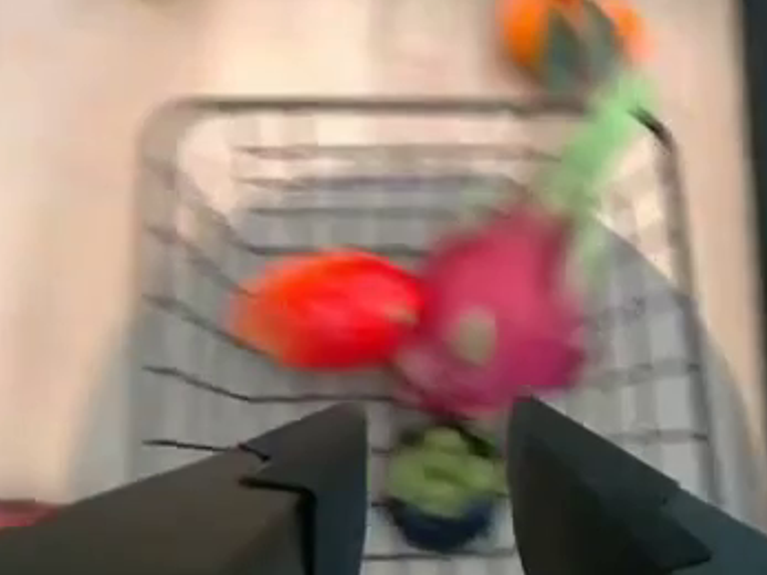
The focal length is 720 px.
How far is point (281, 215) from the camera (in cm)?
42.6
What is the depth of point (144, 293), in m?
0.411
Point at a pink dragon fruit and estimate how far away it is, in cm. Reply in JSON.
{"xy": [494, 352], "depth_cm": 31.1}
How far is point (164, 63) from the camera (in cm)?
44.5
